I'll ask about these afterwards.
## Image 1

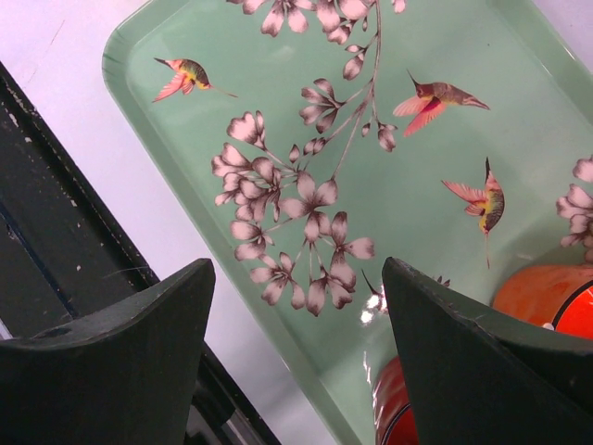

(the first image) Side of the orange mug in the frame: right.
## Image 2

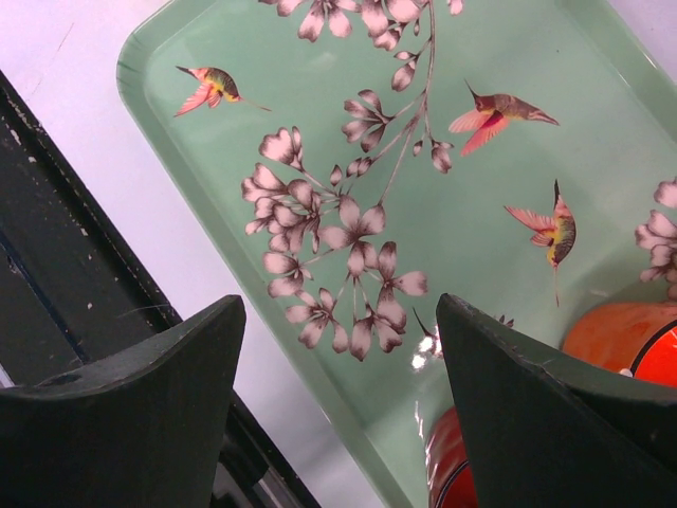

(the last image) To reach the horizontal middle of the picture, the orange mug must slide left.
